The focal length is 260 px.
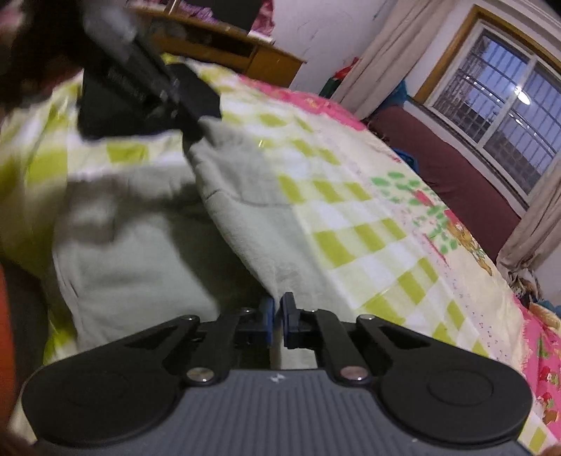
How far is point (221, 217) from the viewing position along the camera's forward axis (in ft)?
0.51

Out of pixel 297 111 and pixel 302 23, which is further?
pixel 302 23

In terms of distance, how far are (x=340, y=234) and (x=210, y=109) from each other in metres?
0.30

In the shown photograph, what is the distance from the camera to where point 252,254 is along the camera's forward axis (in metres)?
0.15

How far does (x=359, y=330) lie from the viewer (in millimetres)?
82

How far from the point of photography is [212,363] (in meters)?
0.06

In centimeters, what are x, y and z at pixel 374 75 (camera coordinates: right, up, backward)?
(90.3, 153.7, -200.6)

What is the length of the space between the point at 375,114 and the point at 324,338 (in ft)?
8.41

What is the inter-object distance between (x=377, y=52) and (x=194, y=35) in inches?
71.40

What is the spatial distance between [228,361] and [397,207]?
0.63 meters

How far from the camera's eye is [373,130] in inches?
82.48

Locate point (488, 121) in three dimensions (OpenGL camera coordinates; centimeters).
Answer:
(195.1, 108.6, -165.3)

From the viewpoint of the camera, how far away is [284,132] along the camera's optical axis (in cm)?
51.4

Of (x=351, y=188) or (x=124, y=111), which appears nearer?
(x=124, y=111)

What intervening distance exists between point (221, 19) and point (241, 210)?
1728mm

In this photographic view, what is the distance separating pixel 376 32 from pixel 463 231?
244.8 centimetres

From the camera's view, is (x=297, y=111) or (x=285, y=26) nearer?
(x=297, y=111)

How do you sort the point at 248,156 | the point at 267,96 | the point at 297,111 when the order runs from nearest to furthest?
the point at 248,156 < the point at 297,111 < the point at 267,96

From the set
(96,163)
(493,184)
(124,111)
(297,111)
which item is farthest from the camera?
(493,184)

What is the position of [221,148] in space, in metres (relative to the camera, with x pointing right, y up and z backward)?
(-0.044, 0.068, -0.188)

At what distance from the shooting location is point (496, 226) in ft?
4.96

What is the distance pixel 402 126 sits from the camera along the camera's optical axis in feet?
6.56

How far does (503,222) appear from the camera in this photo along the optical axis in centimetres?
147.0
